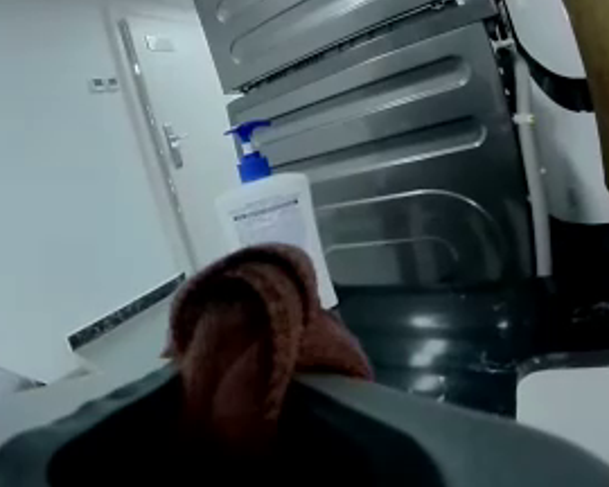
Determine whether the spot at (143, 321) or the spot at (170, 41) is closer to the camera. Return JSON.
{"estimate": "spot at (143, 321)"}

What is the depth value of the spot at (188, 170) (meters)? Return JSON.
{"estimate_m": 2.32}

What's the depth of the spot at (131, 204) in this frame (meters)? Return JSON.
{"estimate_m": 1.96}

